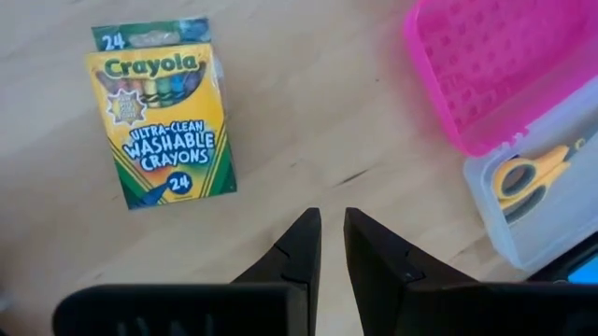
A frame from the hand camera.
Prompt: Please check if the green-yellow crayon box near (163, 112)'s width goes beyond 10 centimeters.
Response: no

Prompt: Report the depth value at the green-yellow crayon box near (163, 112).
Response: about 18.4 centimeters

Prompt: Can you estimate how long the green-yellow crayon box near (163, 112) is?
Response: about 11.8 centimeters

